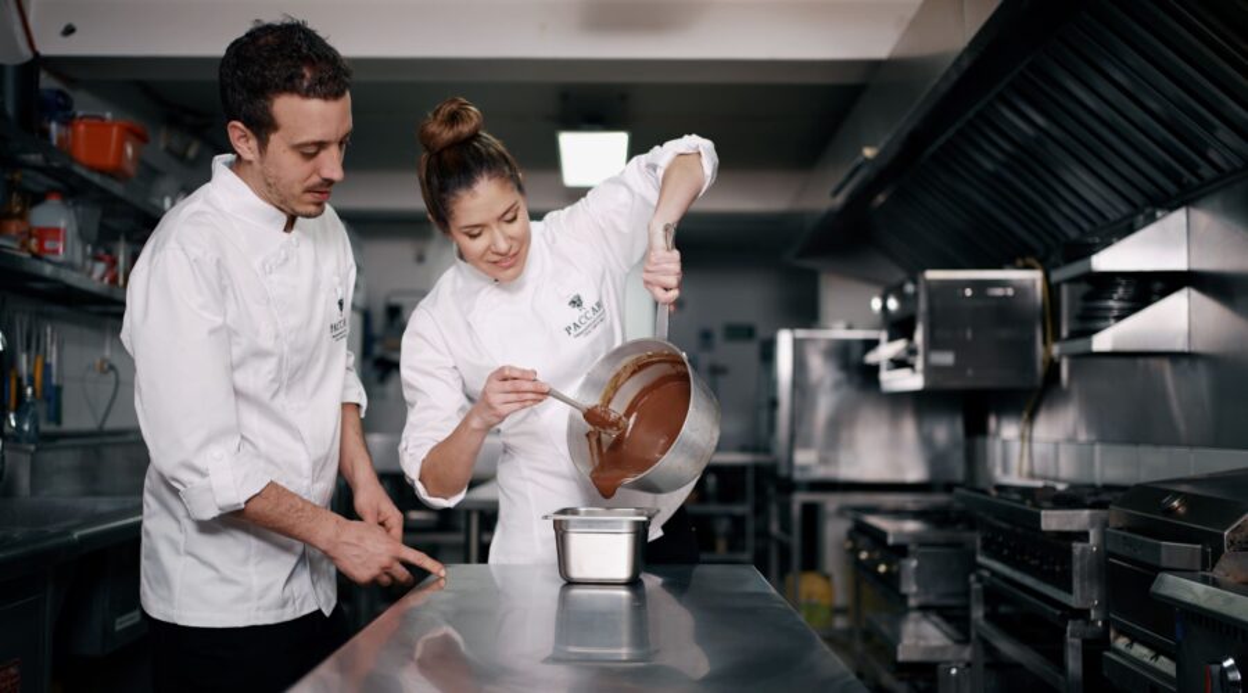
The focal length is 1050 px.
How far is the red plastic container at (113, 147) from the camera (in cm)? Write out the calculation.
Edges: (68, 139), (148, 139)
Physical span ≈ 30.7 cm
Span in the image = 148 - 68 = 80 px
Distance from the camera = focal length * physical span / span in the image = 1050 * 30.7 / 80 = 402.9 cm
